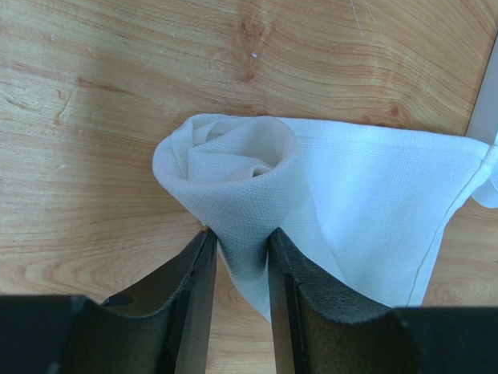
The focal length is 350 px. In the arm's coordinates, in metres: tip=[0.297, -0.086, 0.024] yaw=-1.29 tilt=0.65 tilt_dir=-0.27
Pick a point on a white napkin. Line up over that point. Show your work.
White napkin: at (361, 187)
Going straight down, the gripper lands at: (241, 233)
Offset right in the image ≈ 0.079 m
Offset up in the image ≈ 0.006 m
Image right, in the arm's axes = (cos(yaw), sin(yaw)) = (cos(-1.29), sin(-1.29)) = (0.277, -0.961)
Image up, in the arm's axes = (-sin(yaw), cos(yaw)) = (0.961, 0.277)
Move = offset right · image right + offset up · image up = 0.079 · (0.277, -0.961) + 0.006 · (0.961, 0.277) = (0.028, -0.074) m
Target = tip + move = (0.297, -0.086) + (0.028, -0.074) = (0.325, -0.160) m
Length of the move = √(0.028² + (-0.074)²) = 0.079 m
Lined up before moving (within 0.02 m)? 0.079 ≥ 0.02, so no
